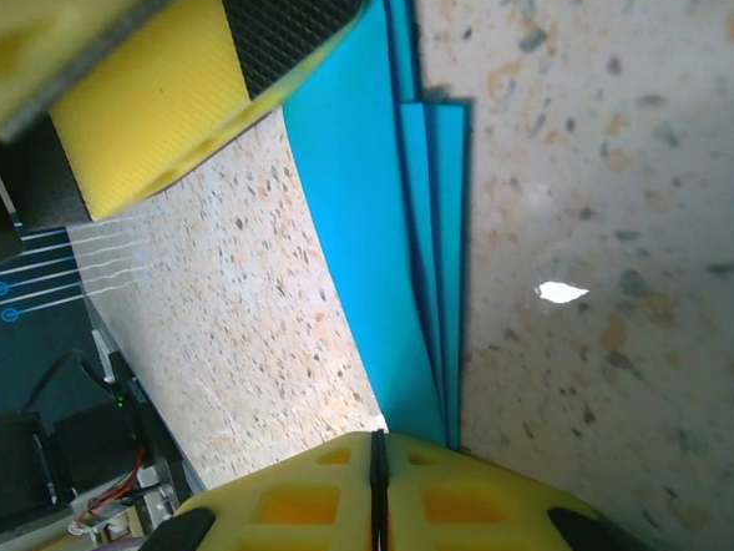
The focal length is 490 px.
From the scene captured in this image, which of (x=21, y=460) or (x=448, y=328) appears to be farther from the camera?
(x=21, y=460)

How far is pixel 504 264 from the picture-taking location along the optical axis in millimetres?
64

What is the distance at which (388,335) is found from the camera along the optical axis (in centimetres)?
8.5

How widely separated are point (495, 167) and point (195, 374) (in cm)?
20.7

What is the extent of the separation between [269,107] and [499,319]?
5.2 cm

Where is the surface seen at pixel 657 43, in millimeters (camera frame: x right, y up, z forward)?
(26, 21, 42)

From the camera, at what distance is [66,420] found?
39.6 centimetres

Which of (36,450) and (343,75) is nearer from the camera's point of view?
(343,75)

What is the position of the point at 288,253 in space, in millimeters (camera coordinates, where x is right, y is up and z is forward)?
(-18, 5, 114)

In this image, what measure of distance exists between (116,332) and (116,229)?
198mm

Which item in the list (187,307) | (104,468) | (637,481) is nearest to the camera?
(637,481)

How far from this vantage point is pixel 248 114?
77mm

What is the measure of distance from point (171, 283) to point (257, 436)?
86 mm

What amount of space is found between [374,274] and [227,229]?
2.90 inches

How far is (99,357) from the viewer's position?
69.3 centimetres

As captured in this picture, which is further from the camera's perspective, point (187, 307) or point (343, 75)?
point (187, 307)

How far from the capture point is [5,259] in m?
0.093

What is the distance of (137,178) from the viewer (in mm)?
80

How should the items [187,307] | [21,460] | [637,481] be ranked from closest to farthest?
[637,481], [187,307], [21,460]

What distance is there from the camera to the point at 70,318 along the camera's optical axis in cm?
66.6

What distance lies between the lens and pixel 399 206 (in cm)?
7.3

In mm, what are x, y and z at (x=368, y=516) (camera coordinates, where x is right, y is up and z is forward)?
(0, -30, 61)

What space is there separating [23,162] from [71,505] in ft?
1.272
